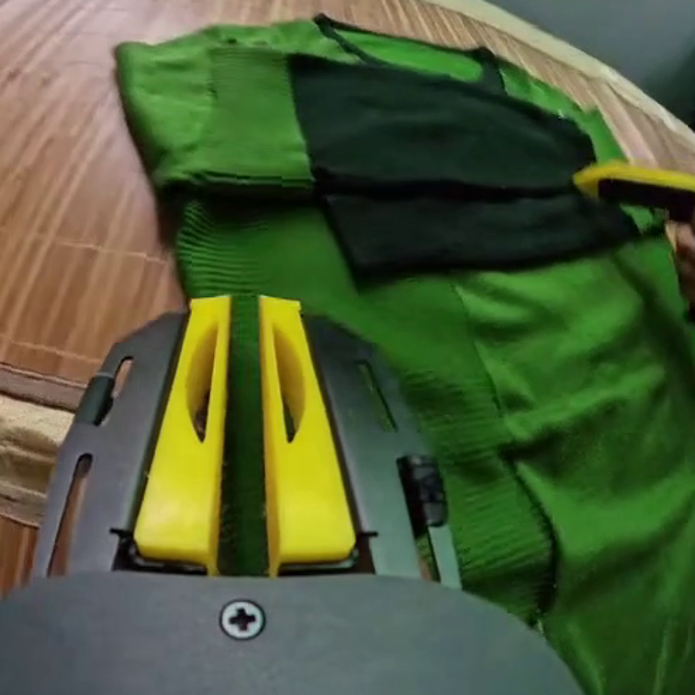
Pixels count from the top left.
Query: Please tell me whether the surface at (26, 451) or the surface at (487, 21) is farther from the camera. Answer in a sentence.
Result: The surface at (487, 21) is farther.
Query: Please tell me whether the surface at (519, 343) or the surface at (176, 472) is farther from the camera. Answer in a sentence.
Result: The surface at (519, 343) is farther.
Query: Please tell me whether the surface at (150, 516) or the surface at (310, 231) is farther from the camera. Answer in a sentence.
Result: The surface at (310, 231) is farther.
Query: Quick check: how far is the surface at (519, 343) from the surface at (176, 472), in centimetres? A rough figure will do. Tell me briefly.
Result: About 24 cm, straight-line.
Query: distance from the surface at (310, 231) to the surface at (26, 451), in centimetres? A rough figure will do. Tell me briefly.
Result: Roughly 20 cm in a straight line.
Query: From where this photo was taken, how far away is the surface at (582, 451), in centimetres? A rough figure will do. Tell me briefly.
Result: Estimated at 24 cm.
